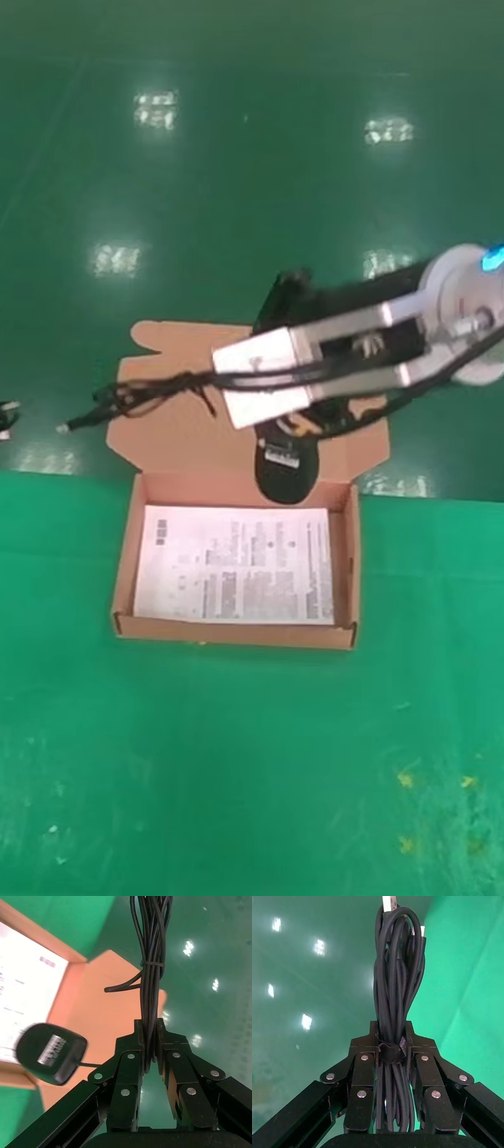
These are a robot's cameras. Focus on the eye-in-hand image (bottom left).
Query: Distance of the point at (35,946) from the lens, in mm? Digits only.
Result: 400
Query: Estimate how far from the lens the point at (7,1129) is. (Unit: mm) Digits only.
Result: 415
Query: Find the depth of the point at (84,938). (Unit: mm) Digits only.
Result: 467
